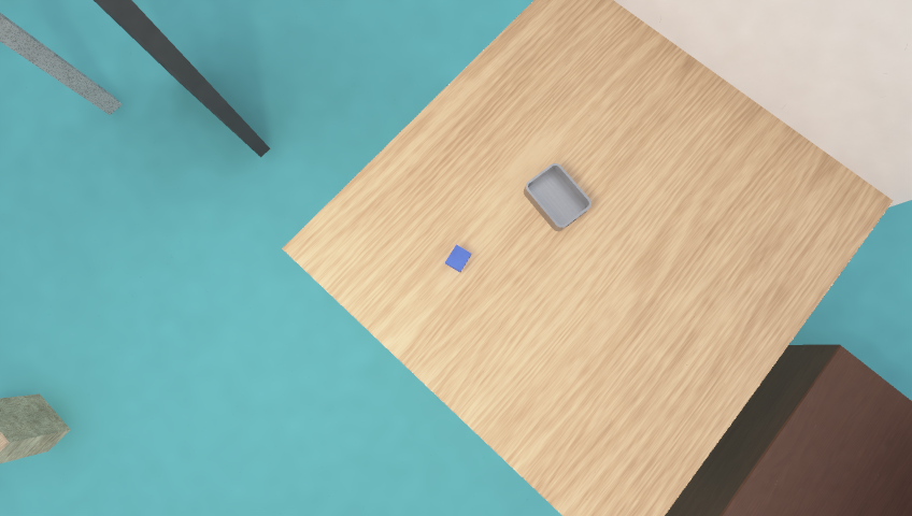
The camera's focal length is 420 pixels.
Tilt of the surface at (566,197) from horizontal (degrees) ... 0 degrees
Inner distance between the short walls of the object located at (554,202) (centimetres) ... 10.8 cm
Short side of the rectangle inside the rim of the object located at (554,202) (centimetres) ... 7.9 cm
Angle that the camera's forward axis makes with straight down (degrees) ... 12 degrees
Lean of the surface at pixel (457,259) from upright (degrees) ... 89 degrees
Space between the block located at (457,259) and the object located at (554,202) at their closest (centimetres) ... 16.6 cm
